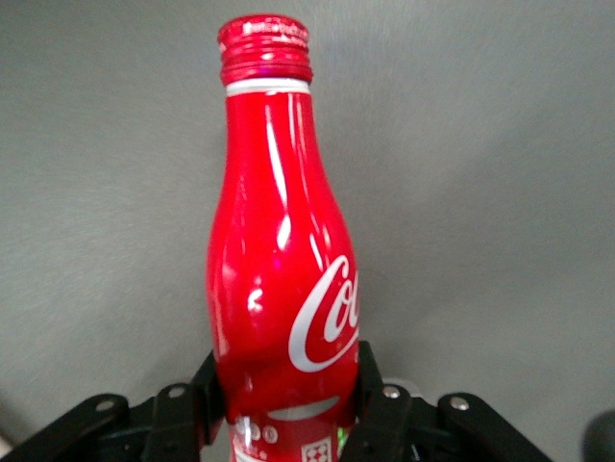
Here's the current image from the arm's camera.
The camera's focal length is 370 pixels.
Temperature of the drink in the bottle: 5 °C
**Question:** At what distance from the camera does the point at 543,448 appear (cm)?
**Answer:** 21.3 centimeters.

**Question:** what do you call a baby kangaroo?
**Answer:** A joey

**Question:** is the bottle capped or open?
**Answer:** Capped

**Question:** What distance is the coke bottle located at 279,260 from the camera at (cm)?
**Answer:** 10.0 centimeters.

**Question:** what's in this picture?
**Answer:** A red Coca-Cola bottle between two black gripper fingers, in front of a plain grey background.

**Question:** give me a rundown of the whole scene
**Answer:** A shiny red Coca-Cola bottle with a red cap sits between the black fingers of a gripper. Behind it is a plain grey surface with some soft shadows. Part of a dark rounded object shows at the lower right edge.

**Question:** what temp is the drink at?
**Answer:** The drink is at 5 °C.

